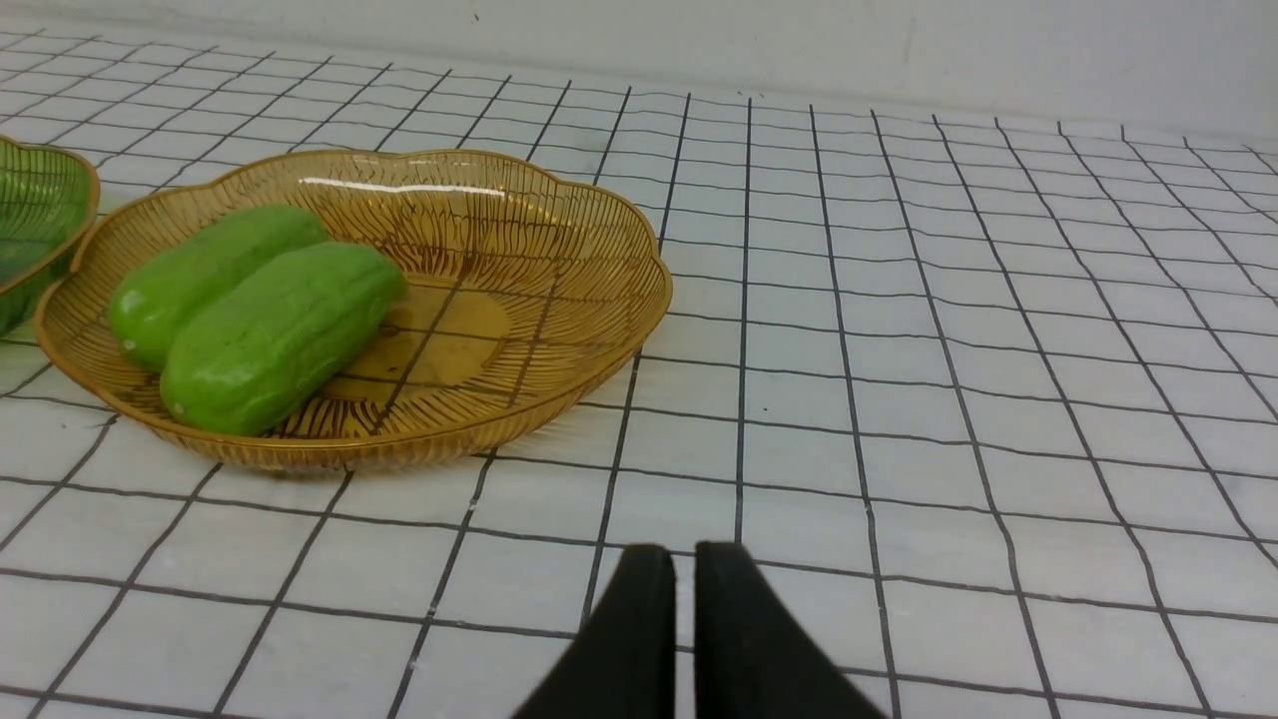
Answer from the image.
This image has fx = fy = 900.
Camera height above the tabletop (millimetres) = 236
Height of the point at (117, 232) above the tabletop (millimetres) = 39
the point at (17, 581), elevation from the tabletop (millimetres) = 0
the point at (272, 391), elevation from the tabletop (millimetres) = 29
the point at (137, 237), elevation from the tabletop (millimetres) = 34
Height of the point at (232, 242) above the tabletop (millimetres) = 52
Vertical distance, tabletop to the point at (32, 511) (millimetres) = 0
